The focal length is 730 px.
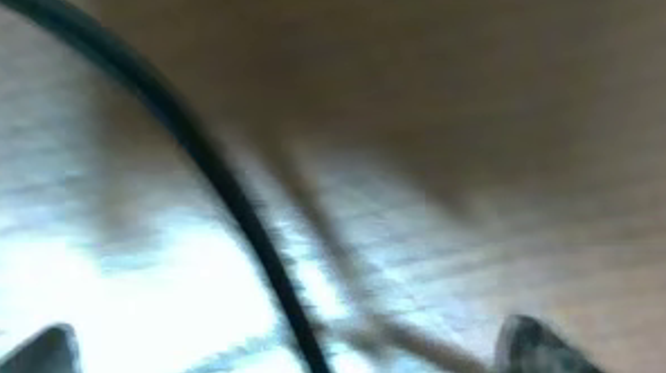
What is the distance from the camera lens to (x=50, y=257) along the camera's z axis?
119 mm

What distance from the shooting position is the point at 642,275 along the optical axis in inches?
5.10

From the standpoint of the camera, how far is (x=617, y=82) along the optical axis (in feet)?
0.393

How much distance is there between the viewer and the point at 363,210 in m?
0.122

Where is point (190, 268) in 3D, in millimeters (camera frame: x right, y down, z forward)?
(-24, 14, 122)

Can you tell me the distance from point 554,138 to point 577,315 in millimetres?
32

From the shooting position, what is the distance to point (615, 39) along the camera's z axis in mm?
118

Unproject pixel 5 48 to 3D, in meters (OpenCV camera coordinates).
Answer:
(-0.051, -0.022, 0.109)

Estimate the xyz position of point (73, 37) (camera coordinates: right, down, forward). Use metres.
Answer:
(-0.041, -0.023, 0.110)

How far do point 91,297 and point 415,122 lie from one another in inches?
2.42

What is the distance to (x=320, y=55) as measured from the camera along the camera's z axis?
0.374 feet

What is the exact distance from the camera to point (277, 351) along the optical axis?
127 mm

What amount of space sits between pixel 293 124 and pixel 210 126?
0.013m

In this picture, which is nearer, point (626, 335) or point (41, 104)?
point (41, 104)

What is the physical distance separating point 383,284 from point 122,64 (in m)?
0.056

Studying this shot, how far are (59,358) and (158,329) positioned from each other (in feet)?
0.138

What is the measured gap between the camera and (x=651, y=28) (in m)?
0.118

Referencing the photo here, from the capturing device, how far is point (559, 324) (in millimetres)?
131

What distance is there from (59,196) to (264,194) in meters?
0.033

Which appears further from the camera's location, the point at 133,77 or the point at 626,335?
the point at 626,335
